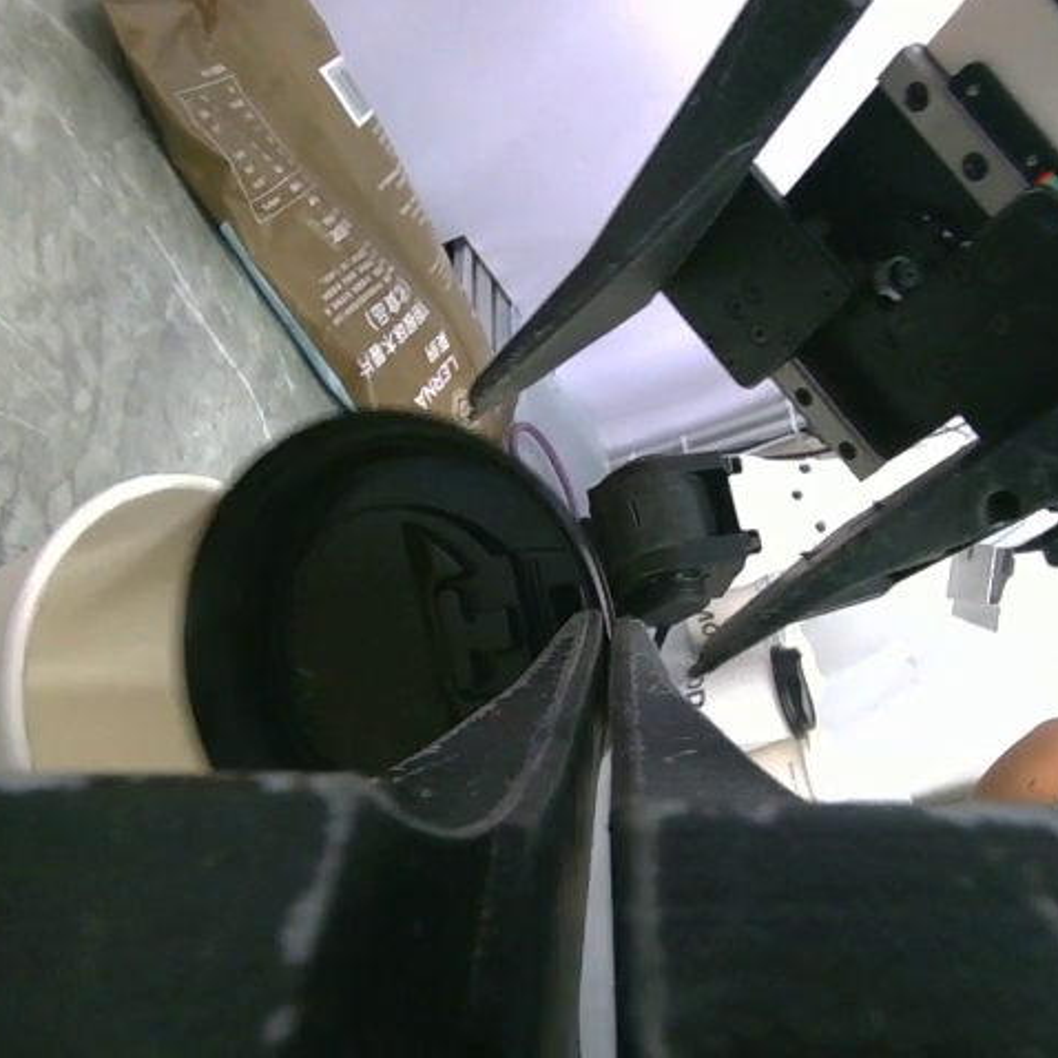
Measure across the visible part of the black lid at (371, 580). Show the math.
Physical span ~ 8.0 cm
Endpoints: (194, 711), (524, 468)
Span in pixels = sqrt((524 - 194)**2 + (711 - 468)**2) = 410 px
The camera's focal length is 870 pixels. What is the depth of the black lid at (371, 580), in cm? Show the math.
Depth = focal length * physical span / span in pixels = 870 * 8.0 / 410 = 17.0 cm
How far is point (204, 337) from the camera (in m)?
0.346
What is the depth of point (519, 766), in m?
0.084
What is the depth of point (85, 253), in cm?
30.0
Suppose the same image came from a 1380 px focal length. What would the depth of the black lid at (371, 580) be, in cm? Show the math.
Depth = focal length * physical span / span in pixels = 1380 * 8.0 / 410 = 26.9 cm
